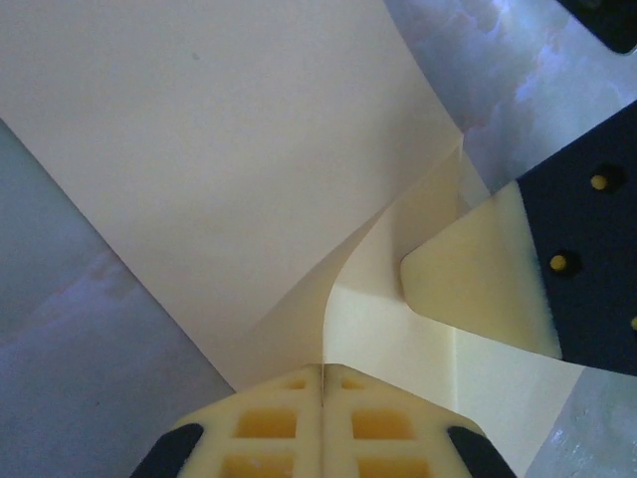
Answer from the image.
How much must you move, and which ways, to put your fingers on the sheet located at x=229, y=149, in cm?

Left 2.3cm / up 4.6cm / forward 2.2cm

